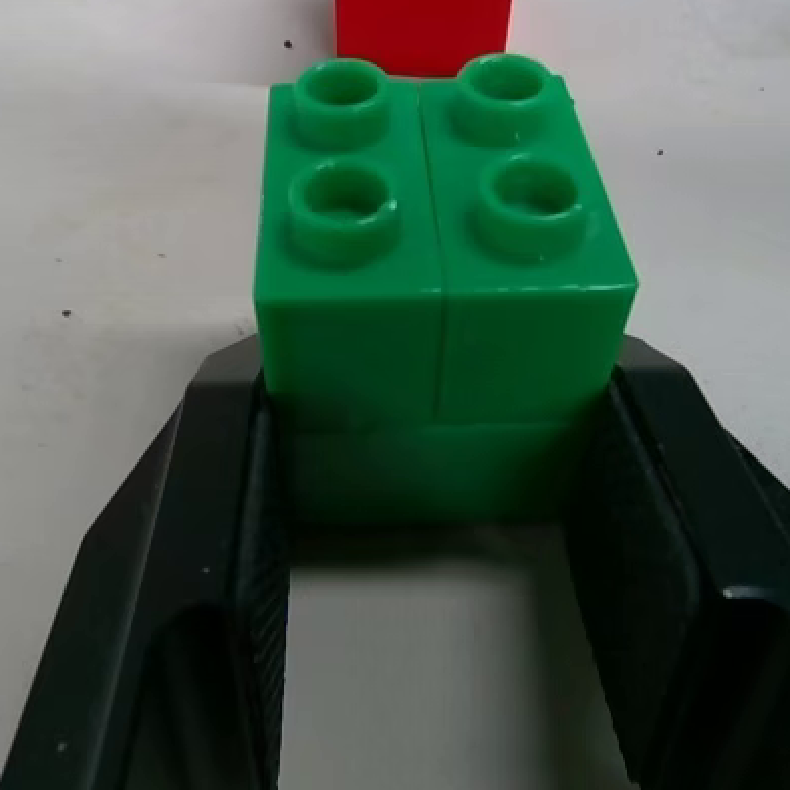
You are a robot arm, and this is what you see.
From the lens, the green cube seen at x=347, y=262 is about 3 in away.
